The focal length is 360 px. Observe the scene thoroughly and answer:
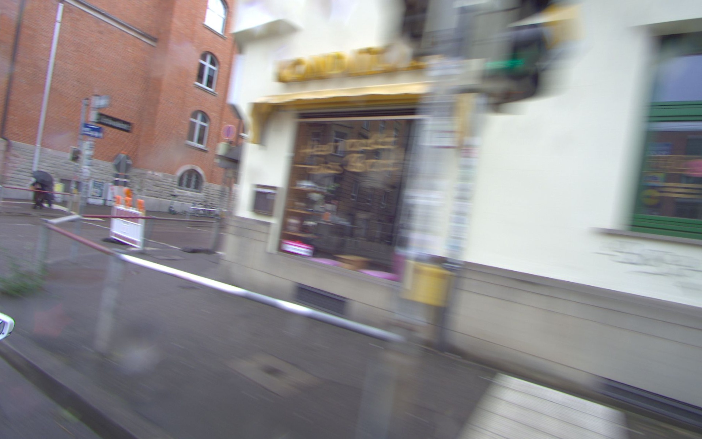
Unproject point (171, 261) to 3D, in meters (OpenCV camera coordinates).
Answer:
(-4.16, 0.72, 8.30)

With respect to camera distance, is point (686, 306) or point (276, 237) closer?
point (686, 306)

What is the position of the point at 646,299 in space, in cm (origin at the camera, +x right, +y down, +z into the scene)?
(265, 61, 326)

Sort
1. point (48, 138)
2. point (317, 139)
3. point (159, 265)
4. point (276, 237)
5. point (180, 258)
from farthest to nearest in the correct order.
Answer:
point (48, 138)
point (180, 258)
point (159, 265)
point (317, 139)
point (276, 237)

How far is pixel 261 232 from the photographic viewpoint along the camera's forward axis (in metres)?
5.94

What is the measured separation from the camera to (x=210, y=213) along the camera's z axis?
26.7 meters

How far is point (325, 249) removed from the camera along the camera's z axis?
364 inches

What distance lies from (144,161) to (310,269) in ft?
79.1

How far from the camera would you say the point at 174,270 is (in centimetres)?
723

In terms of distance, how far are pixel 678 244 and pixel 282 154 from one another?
5.01m

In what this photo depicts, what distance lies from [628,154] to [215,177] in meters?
28.4

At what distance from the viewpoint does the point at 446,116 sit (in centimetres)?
187

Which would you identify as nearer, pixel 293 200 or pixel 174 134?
pixel 293 200

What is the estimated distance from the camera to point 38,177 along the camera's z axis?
16.9 meters

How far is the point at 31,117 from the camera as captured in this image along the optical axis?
2021 cm

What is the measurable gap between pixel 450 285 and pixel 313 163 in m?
2.92

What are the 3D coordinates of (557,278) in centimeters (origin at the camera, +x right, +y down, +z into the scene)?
(208, 48, 368)

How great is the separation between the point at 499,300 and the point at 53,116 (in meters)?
26.5

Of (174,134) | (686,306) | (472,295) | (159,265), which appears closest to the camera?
(686,306)

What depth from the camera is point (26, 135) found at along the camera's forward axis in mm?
20190

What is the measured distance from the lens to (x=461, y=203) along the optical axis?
413 cm

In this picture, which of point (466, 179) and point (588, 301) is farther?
point (466, 179)

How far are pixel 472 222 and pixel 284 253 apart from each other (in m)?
3.14
